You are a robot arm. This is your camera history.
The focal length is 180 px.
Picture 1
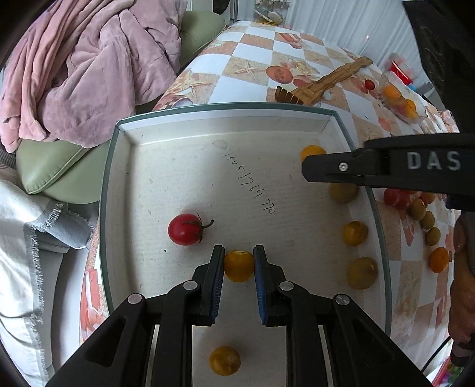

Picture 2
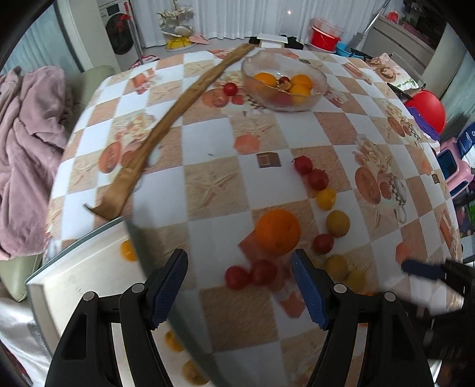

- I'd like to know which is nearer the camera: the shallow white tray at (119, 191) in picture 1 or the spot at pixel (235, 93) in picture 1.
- That would be the shallow white tray at (119, 191) in picture 1.
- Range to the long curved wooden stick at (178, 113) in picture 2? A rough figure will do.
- Maybe 223 mm.
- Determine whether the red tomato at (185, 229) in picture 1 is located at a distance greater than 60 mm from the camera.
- yep
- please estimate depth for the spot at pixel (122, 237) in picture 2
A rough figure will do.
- Close to 157 mm.
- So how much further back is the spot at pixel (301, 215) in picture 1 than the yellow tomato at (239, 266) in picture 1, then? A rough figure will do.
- About 35 mm.
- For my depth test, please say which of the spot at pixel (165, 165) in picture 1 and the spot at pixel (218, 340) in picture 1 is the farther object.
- Looks like the spot at pixel (165, 165) in picture 1.
